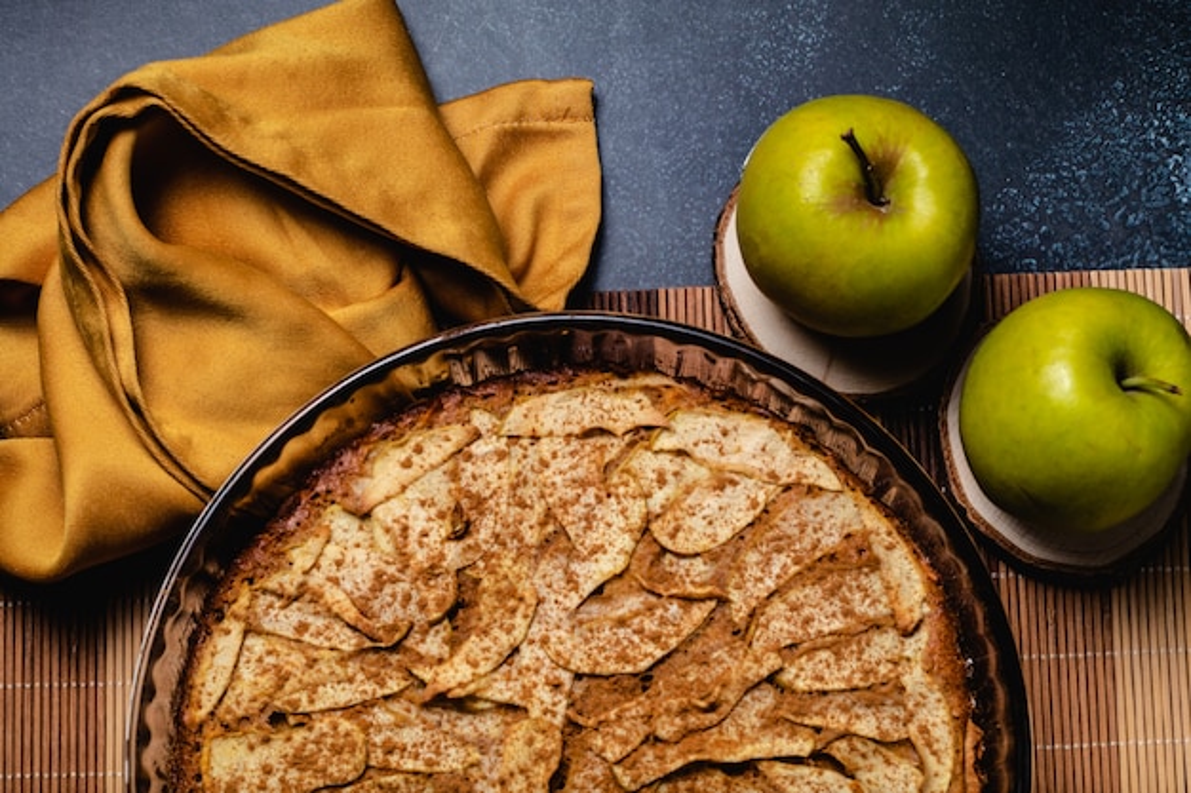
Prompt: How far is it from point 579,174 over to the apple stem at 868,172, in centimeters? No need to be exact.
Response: about 11 centimeters

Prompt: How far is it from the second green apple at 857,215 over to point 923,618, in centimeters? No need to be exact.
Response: about 13 centimeters

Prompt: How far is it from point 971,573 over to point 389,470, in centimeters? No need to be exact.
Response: about 18 centimeters

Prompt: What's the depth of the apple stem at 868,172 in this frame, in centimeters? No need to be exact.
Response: about 56 centimeters

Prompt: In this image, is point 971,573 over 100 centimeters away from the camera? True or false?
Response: false

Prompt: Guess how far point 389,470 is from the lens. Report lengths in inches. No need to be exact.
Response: about 22 inches

